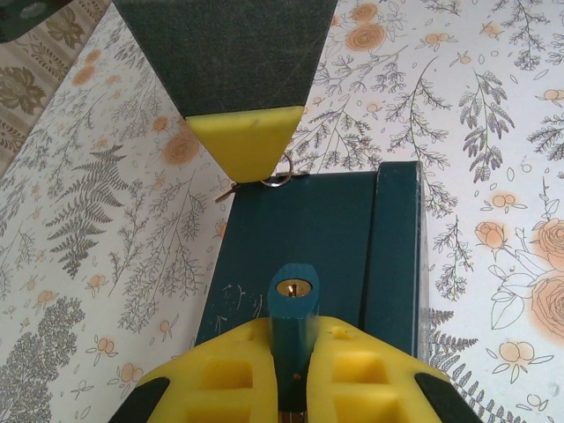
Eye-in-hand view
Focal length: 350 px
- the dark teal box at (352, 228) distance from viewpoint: 125mm
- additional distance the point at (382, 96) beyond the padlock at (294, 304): 244mm
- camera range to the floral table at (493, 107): 273mm
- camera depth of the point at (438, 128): 280mm
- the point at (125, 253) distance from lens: 322mm
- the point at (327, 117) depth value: 321mm
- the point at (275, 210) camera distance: 139mm
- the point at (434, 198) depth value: 253mm
